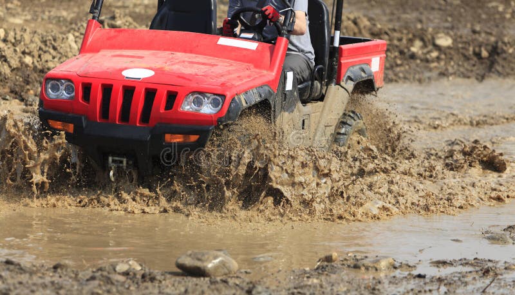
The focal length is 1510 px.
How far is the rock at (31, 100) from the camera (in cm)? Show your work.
Opposite edges: (23, 100), (38, 100)
Physical size ≈ 16.8 cm
Size in the image = 38 - 23 = 15 px
Distance = focal length · physical size / size in the image = 1510 · 16.8 / 15 = 1691.2 cm
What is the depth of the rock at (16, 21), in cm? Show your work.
Opposite edges: (6, 19), (23, 22)
Physical size ≈ 25.6 cm
Size in the image = √((23 - 6)² + (22 - 19)²) = 17 px
Distance = focal length · physical size / size in the image = 1510 · 25.6 / 17 = 2273.9 cm
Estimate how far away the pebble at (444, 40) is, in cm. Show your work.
Opposite edges: (433, 40), (453, 40)
Physical size ≈ 34.4 cm
Size in the image = 453 - 433 = 20 px
Distance = focal length · physical size / size in the image = 1510 · 34.4 / 20 = 2597.2 cm
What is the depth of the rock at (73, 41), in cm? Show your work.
Opposite edges: (68, 33), (76, 51)
Physical size ≈ 26.7 cm
Size in the image = √((76 - 68)² + (51 - 33)²) = 20 px
Distance = focal length · physical size / size in the image = 1510 · 26.7 / 20 = 2015.8 cm
